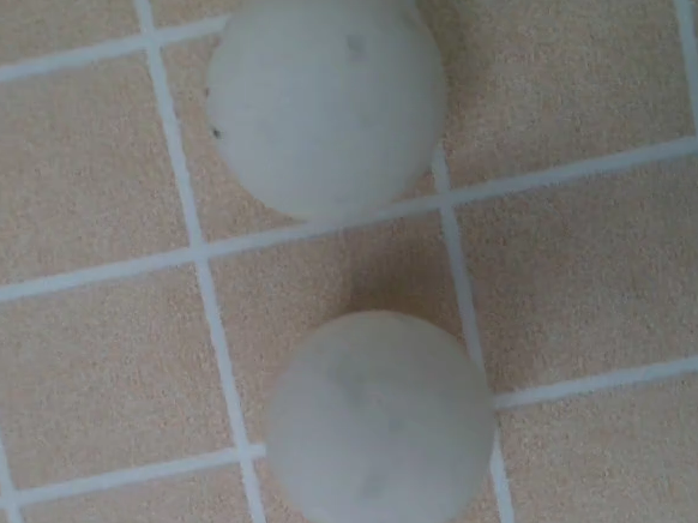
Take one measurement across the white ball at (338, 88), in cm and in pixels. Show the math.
Actual size ~ 3.7 cm
Opposite edges: (213, 128), (439, 57)
Size in the image = sqrt((439 - 213)**2 + (128 - 57)**2) = 237 px
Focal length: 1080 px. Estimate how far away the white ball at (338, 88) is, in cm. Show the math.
Distance = focal length * actual size / size in the image = 1080 * 3.7 / 237 = 16.9 cm
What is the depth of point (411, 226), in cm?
20.1
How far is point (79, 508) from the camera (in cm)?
21.3
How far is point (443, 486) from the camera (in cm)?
17.2
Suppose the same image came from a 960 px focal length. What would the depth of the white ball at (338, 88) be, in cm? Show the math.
Distance = focal length * actual size / size in the image = 960 * 3.7 / 237 = 15.0 cm
